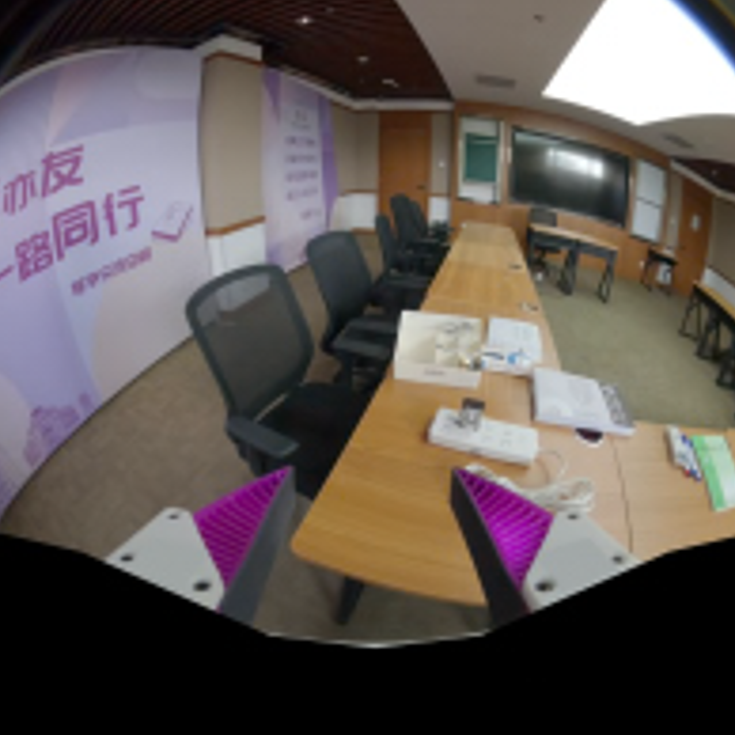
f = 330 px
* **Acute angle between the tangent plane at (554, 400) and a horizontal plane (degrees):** 1
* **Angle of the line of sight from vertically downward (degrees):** 56
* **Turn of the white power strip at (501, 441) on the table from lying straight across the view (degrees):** 21
